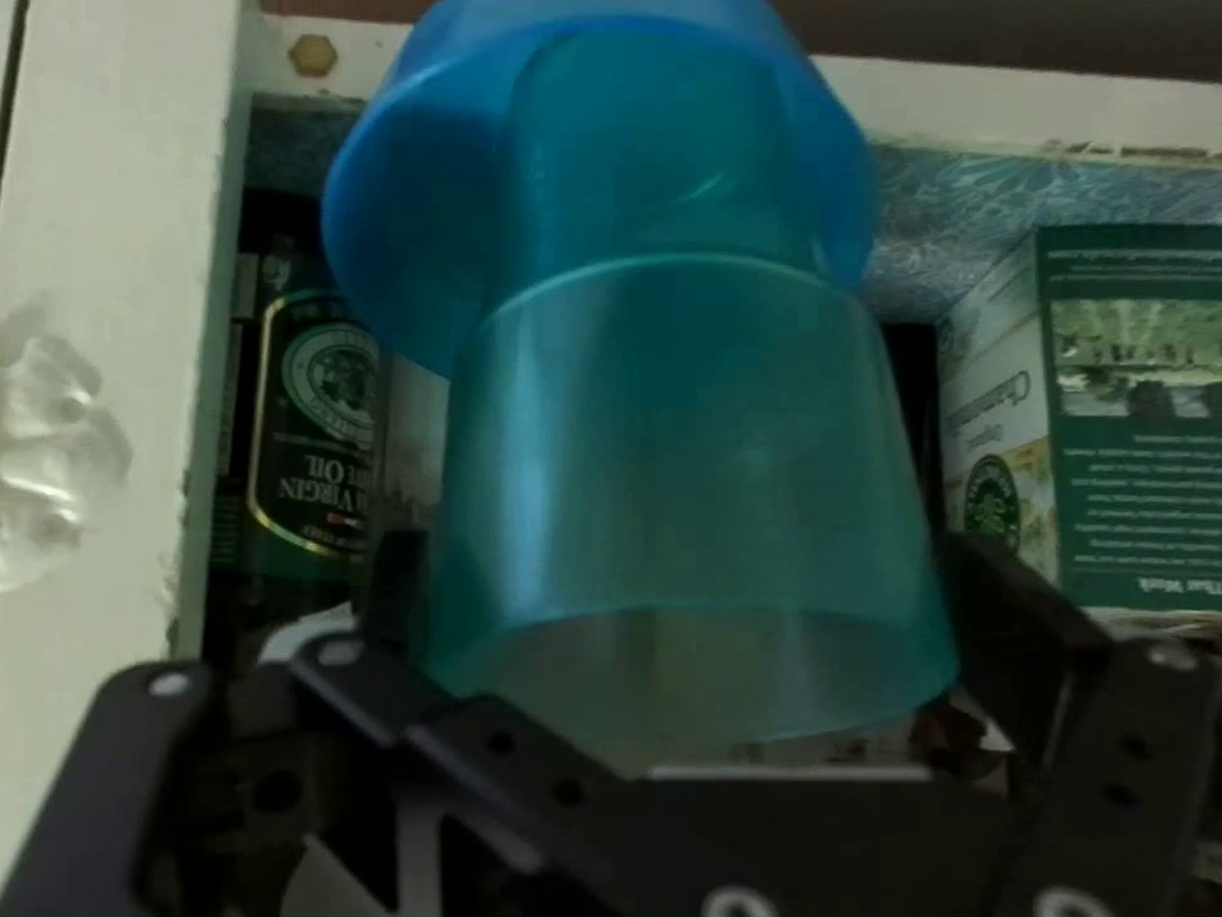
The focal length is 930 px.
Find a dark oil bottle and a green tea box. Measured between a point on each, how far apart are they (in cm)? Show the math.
Dark oil bottle: pixel (315, 422), depth ~ 26.3 cm
Green tea box: pixel (1156, 422), depth ~ 25.9 cm
Gap across the image ~ 23.4 cm
Depth gap = 26.3 - 25.9 = 0.4 cm
Distance = sqrt(gap across the image**2 + depth gap**2) = sqrt(23.4**2 + 0.4**2) = 23.4 cm
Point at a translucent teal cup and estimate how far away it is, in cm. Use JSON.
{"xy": [684, 484], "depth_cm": 12.5}
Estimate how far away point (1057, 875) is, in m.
0.072
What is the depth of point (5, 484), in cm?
18.3
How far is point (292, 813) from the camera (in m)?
0.115
